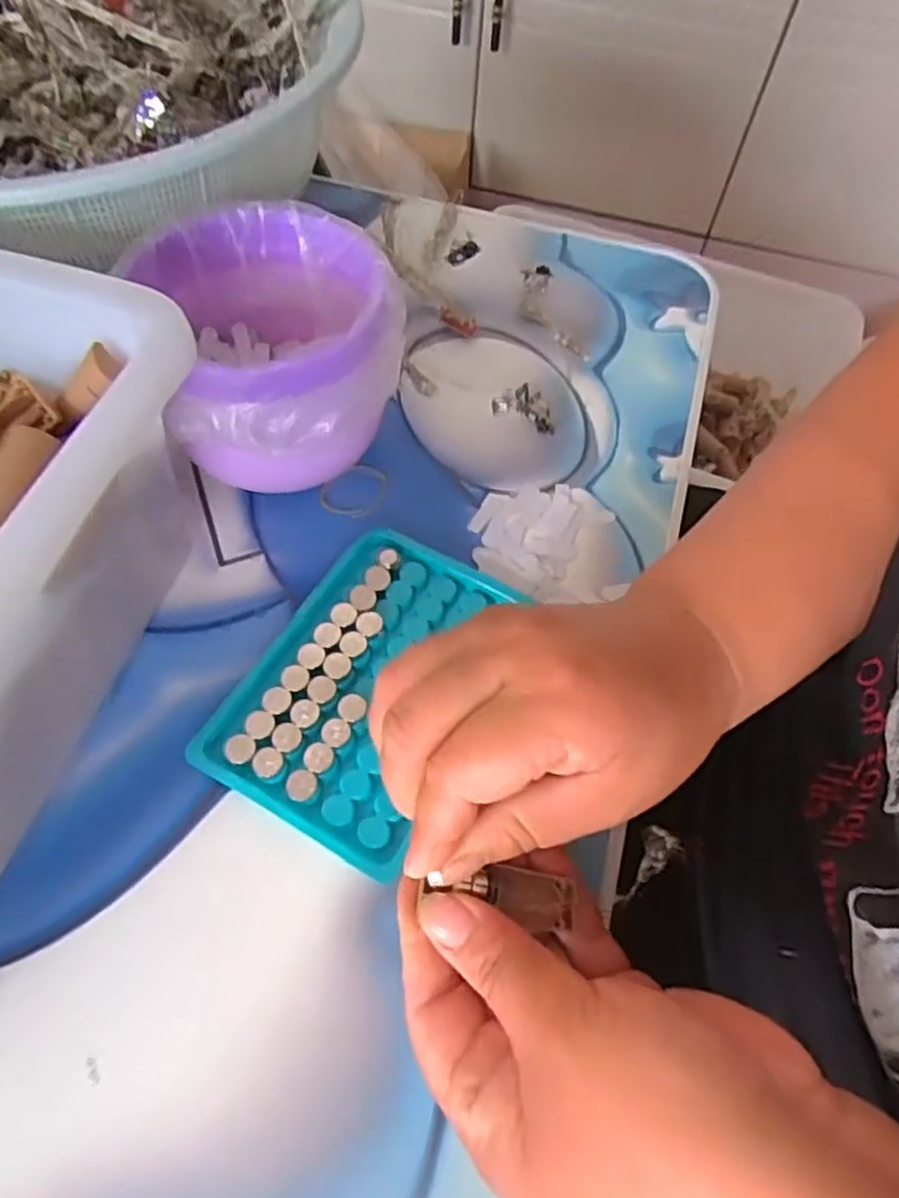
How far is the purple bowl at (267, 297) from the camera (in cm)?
32.1
